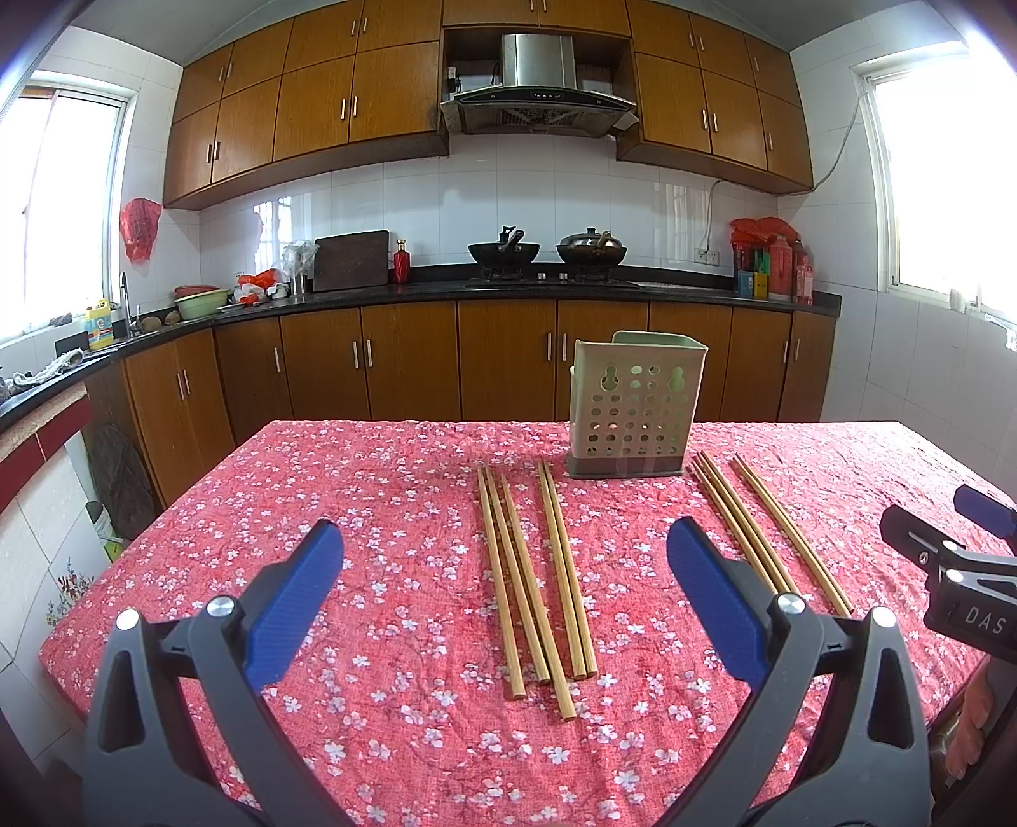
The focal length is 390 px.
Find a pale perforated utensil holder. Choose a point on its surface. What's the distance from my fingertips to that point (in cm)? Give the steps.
Where the fingertips would meet: pixel (506, 517), depth ≈ 13.1 cm
Pale perforated utensil holder: pixel (634, 383), depth ≈ 36.0 cm
Forward = object depth − fingertip depth = 36.0 − 13.1 = 22.9 cm
Right of the fingertips ≈ 12.1 cm
Down from the fingertips ≈ -6.6 cm
Straight-line distance = √(forward² + right² + down²) = √(22.9² + 12.1² + (-6.6)²) = 26.7 cm
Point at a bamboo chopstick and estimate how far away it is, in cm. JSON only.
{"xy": [485, 506], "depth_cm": 34.5}
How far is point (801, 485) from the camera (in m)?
0.357
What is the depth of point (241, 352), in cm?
141.8
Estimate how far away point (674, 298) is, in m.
1.430
